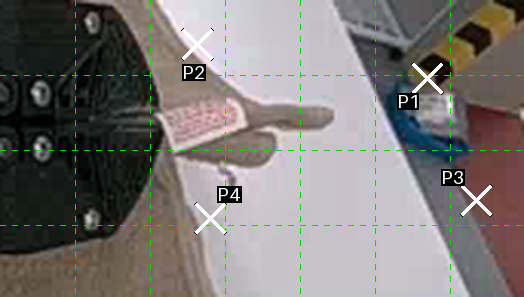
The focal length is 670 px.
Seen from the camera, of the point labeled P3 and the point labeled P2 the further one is the point labeled P3.
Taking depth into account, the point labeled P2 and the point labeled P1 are 2.07 meters apart.
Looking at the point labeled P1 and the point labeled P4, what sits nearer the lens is the point labeled P4.
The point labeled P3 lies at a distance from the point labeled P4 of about 2.06 meters.
